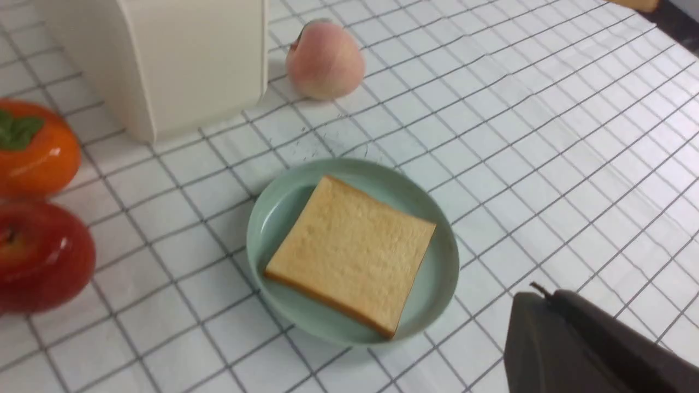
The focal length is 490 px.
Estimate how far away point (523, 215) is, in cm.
52.0
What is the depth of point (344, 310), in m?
0.379
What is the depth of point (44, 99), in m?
0.455
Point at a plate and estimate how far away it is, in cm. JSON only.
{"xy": [280, 203], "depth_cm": 44.7}
